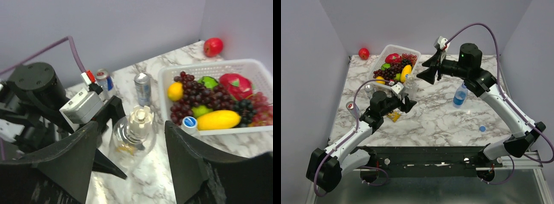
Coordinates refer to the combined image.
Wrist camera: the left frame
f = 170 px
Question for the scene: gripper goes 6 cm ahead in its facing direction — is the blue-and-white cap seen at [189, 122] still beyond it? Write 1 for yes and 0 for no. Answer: 1
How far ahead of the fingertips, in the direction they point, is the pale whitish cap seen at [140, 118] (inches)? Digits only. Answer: 1.6
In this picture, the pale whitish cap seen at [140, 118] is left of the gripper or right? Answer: right
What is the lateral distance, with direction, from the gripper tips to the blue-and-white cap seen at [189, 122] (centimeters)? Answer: right by 11.5
